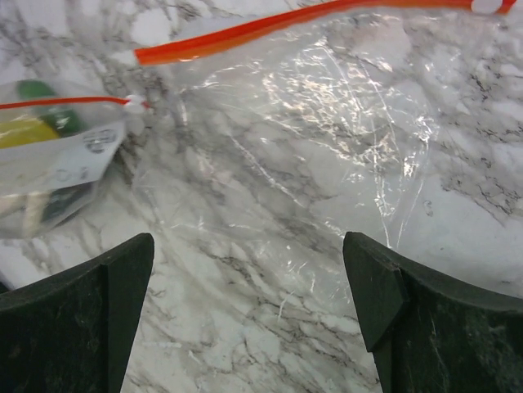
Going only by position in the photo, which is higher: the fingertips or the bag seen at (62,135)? The bag seen at (62,135)
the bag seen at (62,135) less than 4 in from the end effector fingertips No
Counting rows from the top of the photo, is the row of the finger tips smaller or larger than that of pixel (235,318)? Smaller
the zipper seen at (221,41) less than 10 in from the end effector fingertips Yes
